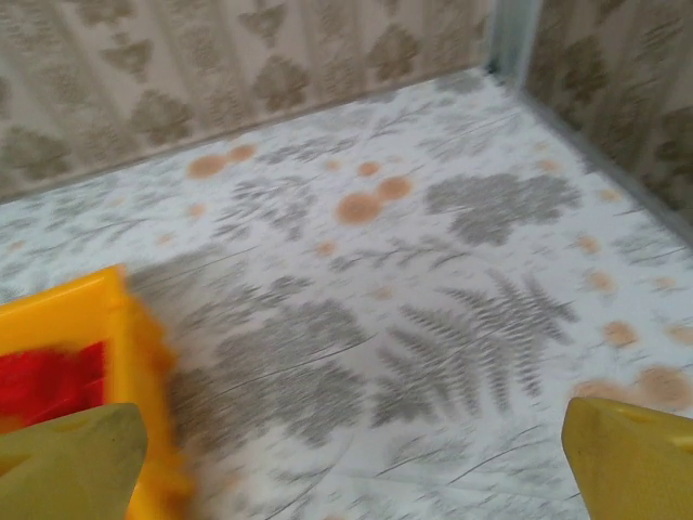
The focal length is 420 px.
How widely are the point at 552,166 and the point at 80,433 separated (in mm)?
408

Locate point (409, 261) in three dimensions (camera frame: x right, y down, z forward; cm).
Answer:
(4.8, 0.2, 33.7)

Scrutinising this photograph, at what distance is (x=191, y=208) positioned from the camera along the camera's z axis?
0.41 m

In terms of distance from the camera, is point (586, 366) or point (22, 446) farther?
point (586, 366)

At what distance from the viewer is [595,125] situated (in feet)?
1.48

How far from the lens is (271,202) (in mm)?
401

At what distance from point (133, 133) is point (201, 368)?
319 mm

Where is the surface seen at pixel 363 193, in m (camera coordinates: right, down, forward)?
(0.013, -0.062, 0.394)

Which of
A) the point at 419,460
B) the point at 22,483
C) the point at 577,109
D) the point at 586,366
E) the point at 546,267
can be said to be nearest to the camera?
the point at 22,483

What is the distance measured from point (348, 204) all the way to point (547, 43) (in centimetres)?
31.8

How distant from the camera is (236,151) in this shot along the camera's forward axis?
46.1 cm

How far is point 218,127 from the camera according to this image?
50.5 centimetres

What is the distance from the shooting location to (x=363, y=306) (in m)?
0.32

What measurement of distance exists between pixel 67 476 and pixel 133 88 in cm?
47.0

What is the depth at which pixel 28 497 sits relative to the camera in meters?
0.06

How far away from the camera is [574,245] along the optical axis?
328 mm

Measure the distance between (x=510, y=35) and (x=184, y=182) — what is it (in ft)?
1.37

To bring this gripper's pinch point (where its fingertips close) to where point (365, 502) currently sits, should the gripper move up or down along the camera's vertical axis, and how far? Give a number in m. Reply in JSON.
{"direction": "down", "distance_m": 0.100}

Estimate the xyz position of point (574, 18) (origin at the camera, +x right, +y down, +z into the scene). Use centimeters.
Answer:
(23.3, -24.9, 43.2)

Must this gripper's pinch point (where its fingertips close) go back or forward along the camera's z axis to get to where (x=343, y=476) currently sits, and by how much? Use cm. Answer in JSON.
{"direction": "forward", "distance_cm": 15.0}

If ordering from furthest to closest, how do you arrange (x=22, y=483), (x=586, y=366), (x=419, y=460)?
(x=586, y=366)
(x=419, y=460)
(x=22, y=483)

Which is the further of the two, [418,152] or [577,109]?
[577,109]

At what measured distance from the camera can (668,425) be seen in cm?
7.5

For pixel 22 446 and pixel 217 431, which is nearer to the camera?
pixel 22 446

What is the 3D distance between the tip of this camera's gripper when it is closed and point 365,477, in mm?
174

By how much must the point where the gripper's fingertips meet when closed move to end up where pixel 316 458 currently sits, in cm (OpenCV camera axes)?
(-2.1, 8.3, 15.8)

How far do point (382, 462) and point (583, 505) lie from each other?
108mm
